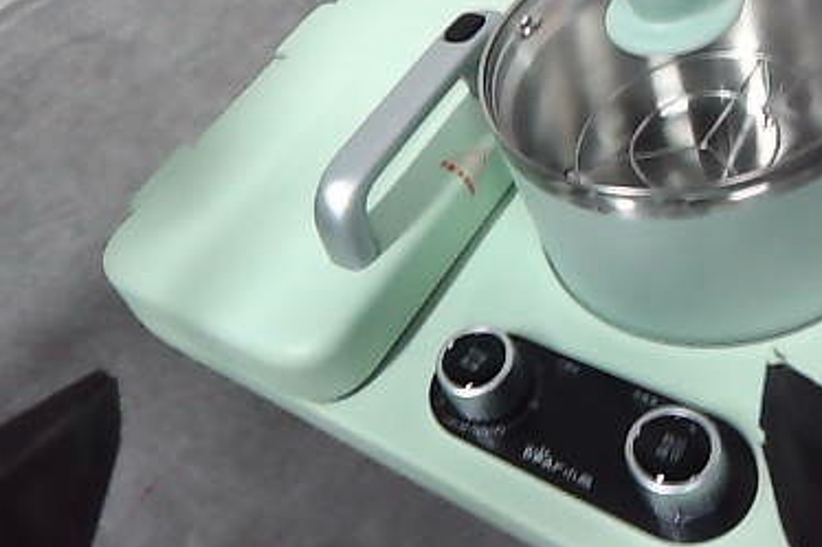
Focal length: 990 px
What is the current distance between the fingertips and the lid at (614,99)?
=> 11.5 in
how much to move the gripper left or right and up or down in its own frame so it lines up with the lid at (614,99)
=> right 2.8 in and down 1.9 in
